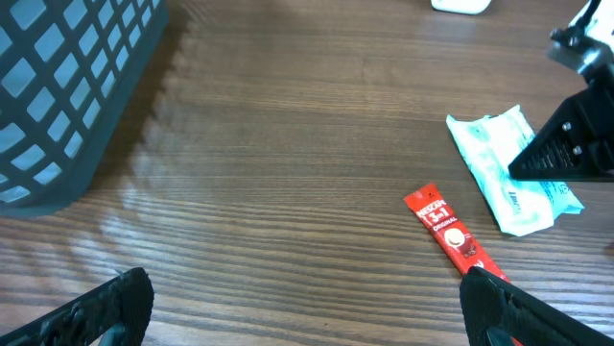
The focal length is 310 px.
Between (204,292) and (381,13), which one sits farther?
(381,13)

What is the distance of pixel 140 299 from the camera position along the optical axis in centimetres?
9.0

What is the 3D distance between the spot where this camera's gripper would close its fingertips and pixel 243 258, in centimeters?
17.3

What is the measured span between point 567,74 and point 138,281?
54.3 cm

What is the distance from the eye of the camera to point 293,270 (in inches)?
9.97

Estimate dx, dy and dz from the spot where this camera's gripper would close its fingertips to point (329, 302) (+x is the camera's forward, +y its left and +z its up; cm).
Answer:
(14.7, -1.8, -6.7)

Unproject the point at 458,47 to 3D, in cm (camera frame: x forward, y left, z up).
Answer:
(43.2, -21.0, 17.6)

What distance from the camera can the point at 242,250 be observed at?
0.26 meters

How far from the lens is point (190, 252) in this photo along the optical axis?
256 mm

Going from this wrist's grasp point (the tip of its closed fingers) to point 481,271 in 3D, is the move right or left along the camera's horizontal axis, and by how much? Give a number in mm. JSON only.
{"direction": "right", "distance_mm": 49}

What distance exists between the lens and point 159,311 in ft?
0.76

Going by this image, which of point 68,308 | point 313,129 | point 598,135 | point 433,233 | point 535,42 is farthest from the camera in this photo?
point 535,42

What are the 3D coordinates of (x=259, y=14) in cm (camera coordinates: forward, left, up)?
(44.1, 6.9, 22.6)

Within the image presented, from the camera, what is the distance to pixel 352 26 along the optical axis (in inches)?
17.35

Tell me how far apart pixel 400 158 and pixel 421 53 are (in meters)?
0.18

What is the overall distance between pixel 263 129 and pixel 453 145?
0.674 feet

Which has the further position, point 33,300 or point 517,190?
point 517,190

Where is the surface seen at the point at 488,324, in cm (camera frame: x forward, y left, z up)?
(8.1, -4.8, -4.0)

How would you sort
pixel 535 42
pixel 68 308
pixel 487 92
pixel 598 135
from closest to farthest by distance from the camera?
pixel 68 308 < pixel 598 135 < pixel 487 92 < pixel 535 42

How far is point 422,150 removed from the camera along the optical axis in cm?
32.9

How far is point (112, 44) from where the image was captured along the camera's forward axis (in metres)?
0.28

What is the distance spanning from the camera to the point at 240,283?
0.24m

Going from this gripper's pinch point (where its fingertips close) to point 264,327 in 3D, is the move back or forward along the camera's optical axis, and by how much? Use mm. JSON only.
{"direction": "forward", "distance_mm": 135}

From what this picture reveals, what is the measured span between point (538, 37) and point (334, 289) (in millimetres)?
485

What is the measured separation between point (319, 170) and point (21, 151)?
0.22 m

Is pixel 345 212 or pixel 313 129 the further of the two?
pixel 313 129

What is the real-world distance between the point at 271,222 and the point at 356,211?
7.8cm
